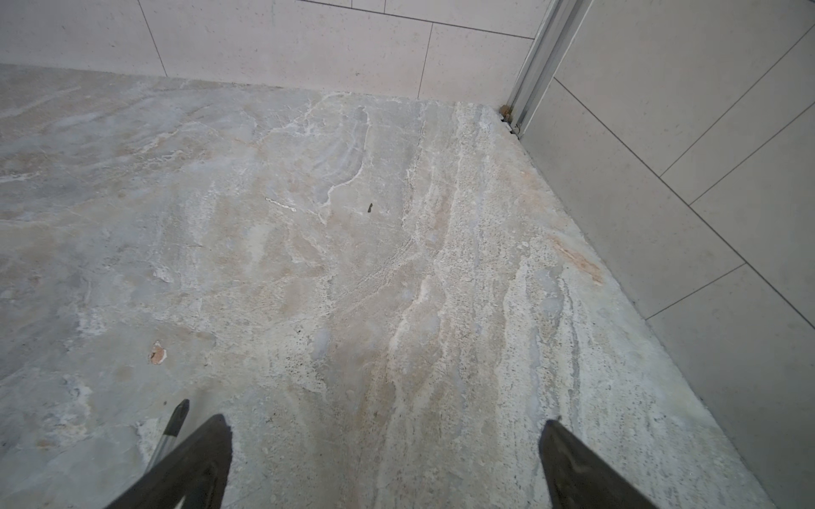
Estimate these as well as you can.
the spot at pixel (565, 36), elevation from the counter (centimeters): 9.0
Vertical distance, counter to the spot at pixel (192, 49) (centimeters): 2.8
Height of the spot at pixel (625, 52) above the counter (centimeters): 10.4
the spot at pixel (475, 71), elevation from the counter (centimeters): 3.5
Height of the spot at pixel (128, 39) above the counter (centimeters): 3.1
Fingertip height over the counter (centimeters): 6.5
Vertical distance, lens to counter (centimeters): 16.9
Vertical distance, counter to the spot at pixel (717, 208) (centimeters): 6.0
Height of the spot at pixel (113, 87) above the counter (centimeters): 0.0
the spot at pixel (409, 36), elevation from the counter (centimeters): 6.1
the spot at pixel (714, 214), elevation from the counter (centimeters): 5.6
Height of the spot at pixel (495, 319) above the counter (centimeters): 0.0
